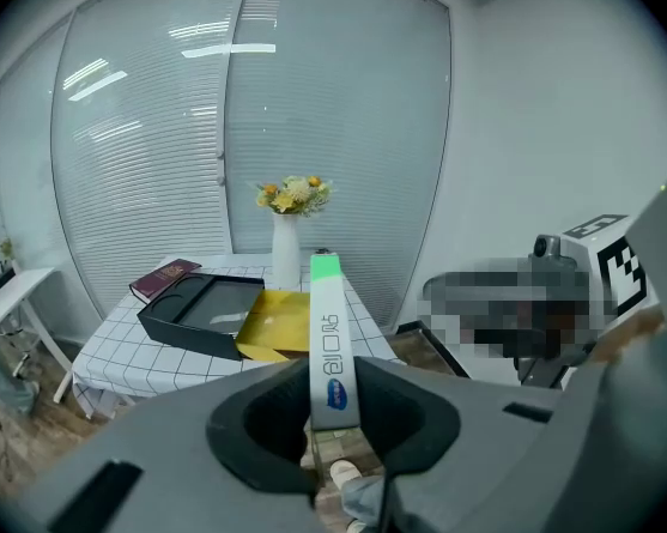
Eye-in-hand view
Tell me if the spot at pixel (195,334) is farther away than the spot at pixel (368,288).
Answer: No
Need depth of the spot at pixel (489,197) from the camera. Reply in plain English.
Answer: I'd estimate 70.6 centimetres.
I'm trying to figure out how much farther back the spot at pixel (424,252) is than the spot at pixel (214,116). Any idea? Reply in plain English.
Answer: I'd say 58.7 centimetres.
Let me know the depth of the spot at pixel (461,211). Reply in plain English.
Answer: Somewhere near 84.8 centimetres.
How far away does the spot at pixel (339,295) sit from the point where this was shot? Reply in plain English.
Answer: That's 11.1 centimetres.
